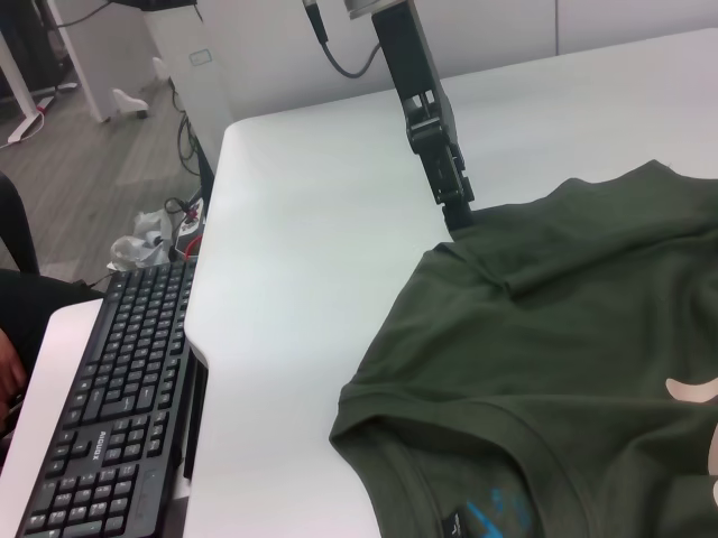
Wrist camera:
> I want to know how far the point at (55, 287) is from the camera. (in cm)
~101.4 centimeters
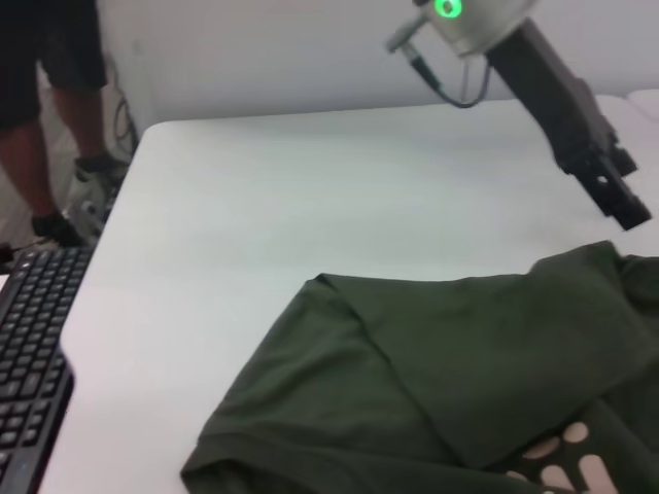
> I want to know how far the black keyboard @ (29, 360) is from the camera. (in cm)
~69.9 centimeters
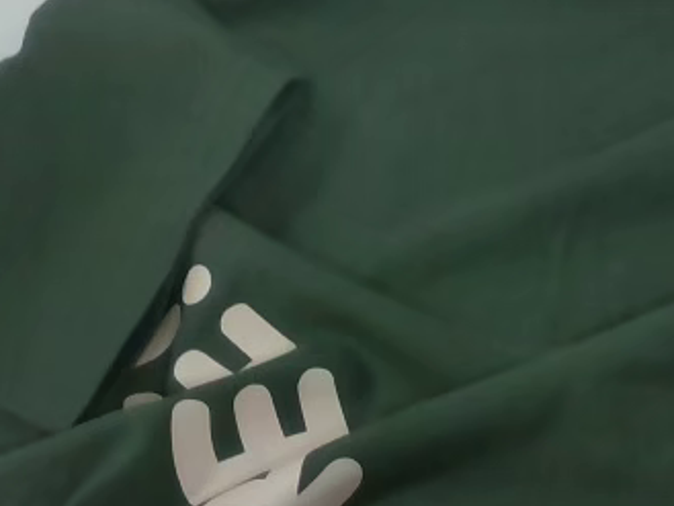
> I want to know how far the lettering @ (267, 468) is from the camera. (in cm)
~36.8 centimeters
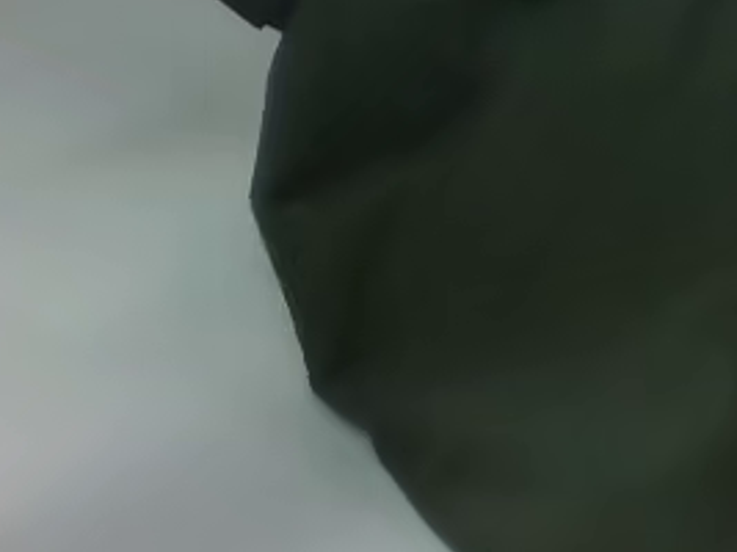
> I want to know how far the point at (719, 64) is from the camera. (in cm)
~53.2 centimeters
